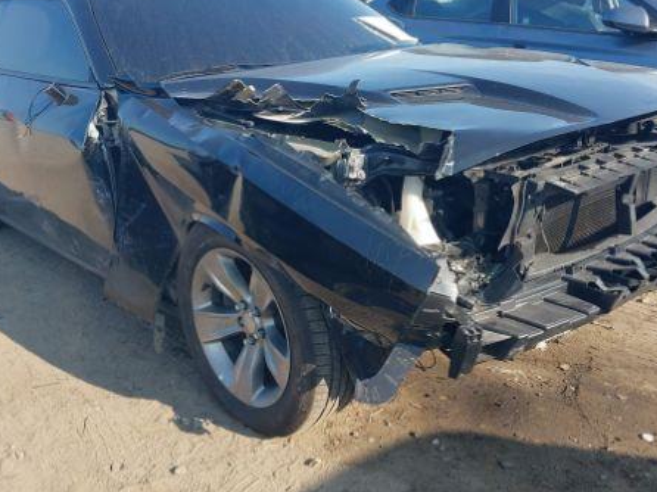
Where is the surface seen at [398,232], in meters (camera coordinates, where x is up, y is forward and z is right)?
(0.04, 2.35, 0.21)

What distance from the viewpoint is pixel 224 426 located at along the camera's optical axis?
3.12 metres

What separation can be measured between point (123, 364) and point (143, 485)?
2.92 ft

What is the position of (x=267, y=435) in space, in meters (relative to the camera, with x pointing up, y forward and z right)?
(-0.73, 3.00, -0.24)

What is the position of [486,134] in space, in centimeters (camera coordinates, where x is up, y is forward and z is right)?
(37, 254, 53)

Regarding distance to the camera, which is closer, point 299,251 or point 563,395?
point 299,251

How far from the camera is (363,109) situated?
273 cm

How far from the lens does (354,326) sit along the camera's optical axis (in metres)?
2.50

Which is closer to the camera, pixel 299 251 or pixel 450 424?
pixel 299 251

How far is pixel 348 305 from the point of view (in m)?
2.43

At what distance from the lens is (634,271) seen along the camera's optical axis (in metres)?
2.90

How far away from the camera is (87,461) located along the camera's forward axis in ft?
9.66

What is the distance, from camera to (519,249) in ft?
8.64

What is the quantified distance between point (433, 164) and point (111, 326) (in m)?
2.15

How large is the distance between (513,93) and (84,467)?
218 centimetres

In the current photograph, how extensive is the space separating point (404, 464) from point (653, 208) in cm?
154

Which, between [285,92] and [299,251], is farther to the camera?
[285,92]

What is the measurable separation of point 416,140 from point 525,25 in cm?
365

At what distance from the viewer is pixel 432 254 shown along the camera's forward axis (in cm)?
235

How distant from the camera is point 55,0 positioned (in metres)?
3.80

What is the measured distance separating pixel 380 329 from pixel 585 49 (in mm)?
3800
